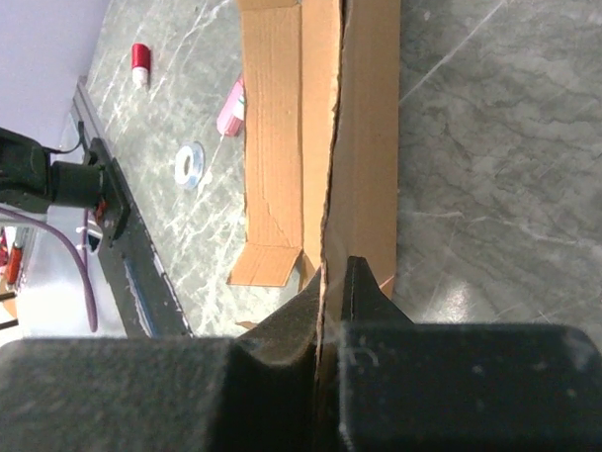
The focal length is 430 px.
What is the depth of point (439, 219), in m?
0.24
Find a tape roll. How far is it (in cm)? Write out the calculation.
Pixel: (189, 165)
Edge pixels: (188, 189), (190, 142)
Size in pixels = sqrt((190 - 188)^2 + (189 - 142)^2) = 47 px
Real size: about 4.9 cm
Distance = focal length * real size / size in pixels = 430 * 4.9 / 47 = 44.8 cm
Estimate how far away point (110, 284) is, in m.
0.58
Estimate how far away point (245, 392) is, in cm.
3.7
